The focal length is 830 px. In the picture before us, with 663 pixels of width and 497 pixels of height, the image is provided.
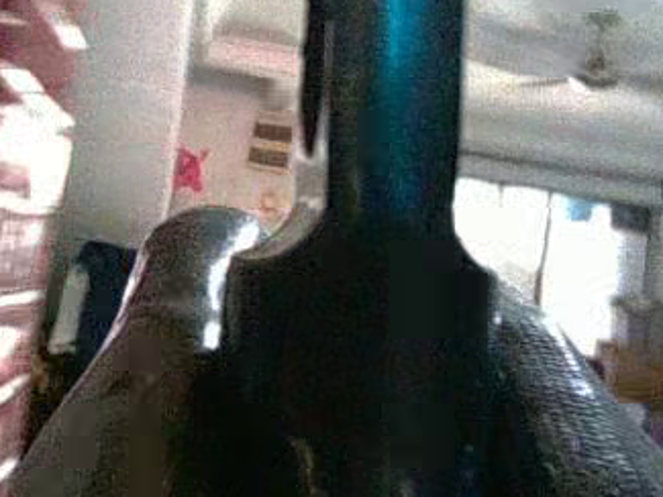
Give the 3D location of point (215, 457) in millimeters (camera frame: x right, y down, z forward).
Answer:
(-9, 16, 62)

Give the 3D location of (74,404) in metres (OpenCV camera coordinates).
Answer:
(-0.023, 0.014, 0.072)

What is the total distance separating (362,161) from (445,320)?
0.041 feet

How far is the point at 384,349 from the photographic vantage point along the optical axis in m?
0.06

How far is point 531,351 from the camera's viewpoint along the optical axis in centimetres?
6.9

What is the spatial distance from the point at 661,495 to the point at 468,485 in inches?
0.51

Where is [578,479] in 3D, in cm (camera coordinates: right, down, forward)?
(1.7, 1.6, 6.0)

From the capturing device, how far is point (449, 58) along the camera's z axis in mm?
60

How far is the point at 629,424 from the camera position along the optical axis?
0.07m

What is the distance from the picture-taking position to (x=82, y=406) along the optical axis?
0.07 meters

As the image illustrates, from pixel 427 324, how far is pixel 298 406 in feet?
0.04

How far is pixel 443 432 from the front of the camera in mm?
59

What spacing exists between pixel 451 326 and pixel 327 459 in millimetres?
13

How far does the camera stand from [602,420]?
0.06 metres

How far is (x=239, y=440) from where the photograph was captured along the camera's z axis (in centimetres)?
6.3

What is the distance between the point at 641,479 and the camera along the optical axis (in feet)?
0.19
